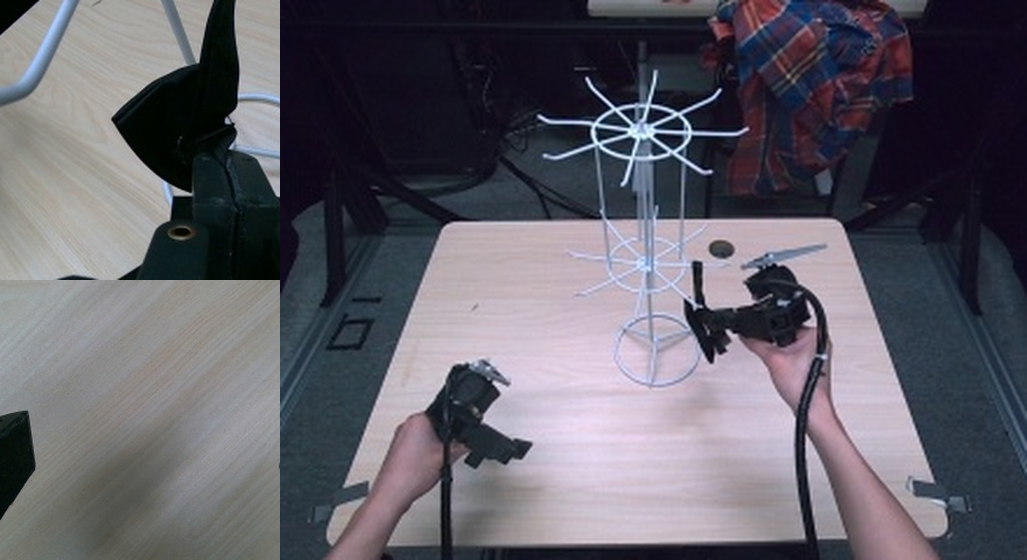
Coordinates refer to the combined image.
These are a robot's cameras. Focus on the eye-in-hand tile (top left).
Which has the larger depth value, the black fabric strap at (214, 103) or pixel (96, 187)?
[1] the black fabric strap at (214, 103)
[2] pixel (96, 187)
2
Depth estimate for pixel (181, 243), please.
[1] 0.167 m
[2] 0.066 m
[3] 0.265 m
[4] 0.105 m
2
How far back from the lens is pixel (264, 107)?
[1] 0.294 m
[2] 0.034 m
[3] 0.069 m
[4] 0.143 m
1
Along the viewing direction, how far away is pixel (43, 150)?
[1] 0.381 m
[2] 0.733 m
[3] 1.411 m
1
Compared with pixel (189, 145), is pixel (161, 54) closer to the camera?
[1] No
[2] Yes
1
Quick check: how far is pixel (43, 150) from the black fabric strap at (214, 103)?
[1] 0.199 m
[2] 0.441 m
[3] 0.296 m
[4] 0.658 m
3
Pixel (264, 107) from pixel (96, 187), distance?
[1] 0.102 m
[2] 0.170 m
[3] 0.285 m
2
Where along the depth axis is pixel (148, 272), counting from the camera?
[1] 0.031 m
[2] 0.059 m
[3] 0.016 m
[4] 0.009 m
2
